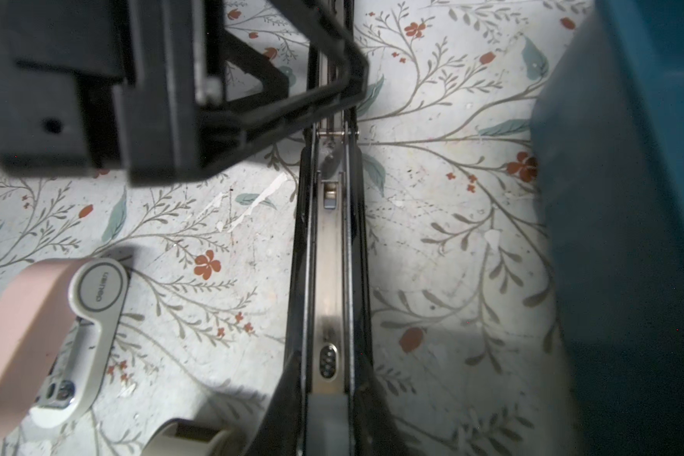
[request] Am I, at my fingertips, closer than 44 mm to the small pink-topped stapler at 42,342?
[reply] No
